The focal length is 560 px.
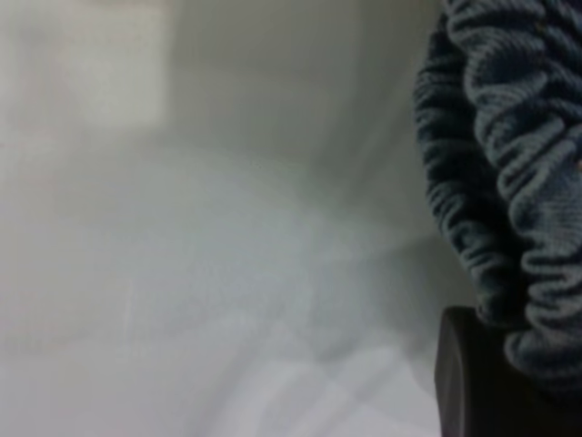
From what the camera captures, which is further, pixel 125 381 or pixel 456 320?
pixel 125 381

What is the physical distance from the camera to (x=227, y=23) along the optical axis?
124mm

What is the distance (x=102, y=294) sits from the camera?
0.145 m

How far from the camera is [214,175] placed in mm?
138

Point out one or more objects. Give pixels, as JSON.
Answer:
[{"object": "waistband", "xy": [528, 182]}]

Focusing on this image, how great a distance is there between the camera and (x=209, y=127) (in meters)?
0.133

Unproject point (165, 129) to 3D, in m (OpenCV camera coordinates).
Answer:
(-0.031, -0.022, 0.131)

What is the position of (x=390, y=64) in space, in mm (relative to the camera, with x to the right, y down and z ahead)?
(23, -39, 135)

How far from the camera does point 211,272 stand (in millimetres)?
149

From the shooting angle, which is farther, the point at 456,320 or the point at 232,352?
the point at 232,352

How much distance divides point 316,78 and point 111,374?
97mm

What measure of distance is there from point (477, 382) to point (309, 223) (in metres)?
0.066

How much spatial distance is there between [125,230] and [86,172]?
0.056 feet

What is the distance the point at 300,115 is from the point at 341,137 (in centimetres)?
1.2

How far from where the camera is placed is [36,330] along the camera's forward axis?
0.477 ft

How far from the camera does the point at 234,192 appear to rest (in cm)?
14.1

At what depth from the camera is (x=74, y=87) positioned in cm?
12.3
